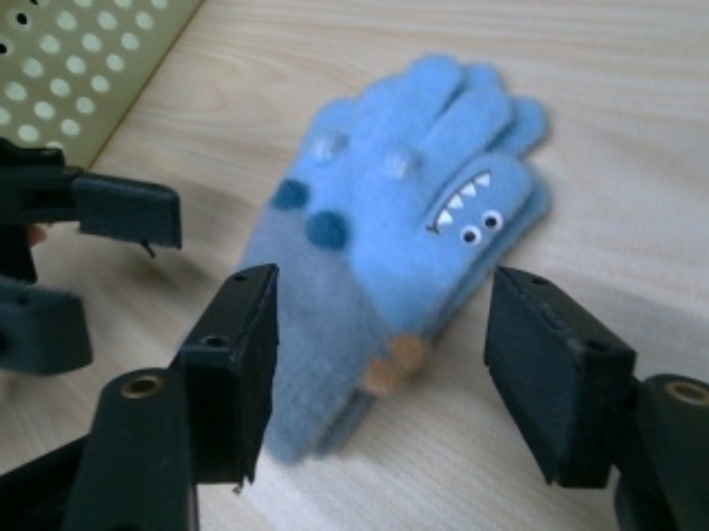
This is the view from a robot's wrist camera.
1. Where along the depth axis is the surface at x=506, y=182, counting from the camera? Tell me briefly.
The surface at x=506, y=182 sits 14.3 centimeters from the camera.
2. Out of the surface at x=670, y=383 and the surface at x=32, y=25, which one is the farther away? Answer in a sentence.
From the camera's viewpoint, the farther of the surface at x=670, y=383 and the surface at x=32, y=25 is the surface at x=32, y=25.
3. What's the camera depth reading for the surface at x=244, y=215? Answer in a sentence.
In this image, the depth of the surface at x=244, y=215 is roughly 20.5 centimeters.
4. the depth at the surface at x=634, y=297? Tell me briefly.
The depth of the surface at x=634, y=297 is 12.6 centimeters.
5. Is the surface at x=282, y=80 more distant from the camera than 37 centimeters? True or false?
false
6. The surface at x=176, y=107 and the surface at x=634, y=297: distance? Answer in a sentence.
Between the surface at x=176, y=107 and the surface at x=634, y=297, the distance is 24.1 centimeters.
